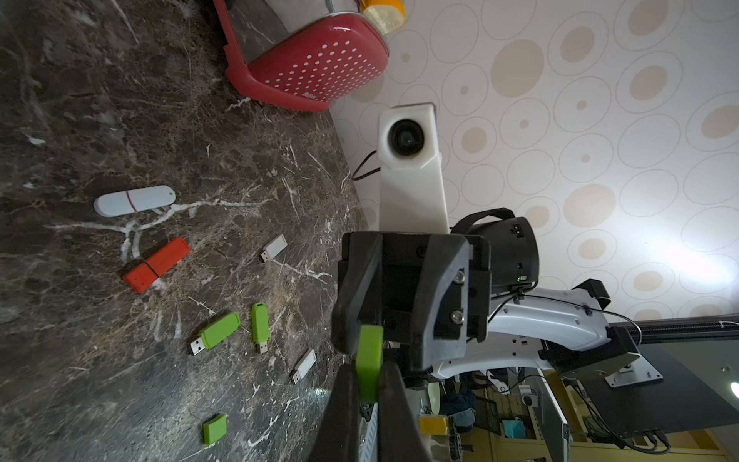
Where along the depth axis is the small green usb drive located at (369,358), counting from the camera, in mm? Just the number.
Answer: 87
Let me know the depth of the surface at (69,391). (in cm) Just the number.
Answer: 17.1
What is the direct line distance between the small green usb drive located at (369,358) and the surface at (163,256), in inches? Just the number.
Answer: 9.2
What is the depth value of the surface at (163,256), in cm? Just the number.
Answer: 23.2
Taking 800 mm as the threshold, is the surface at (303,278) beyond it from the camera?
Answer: nope
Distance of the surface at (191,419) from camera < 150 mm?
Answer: nope
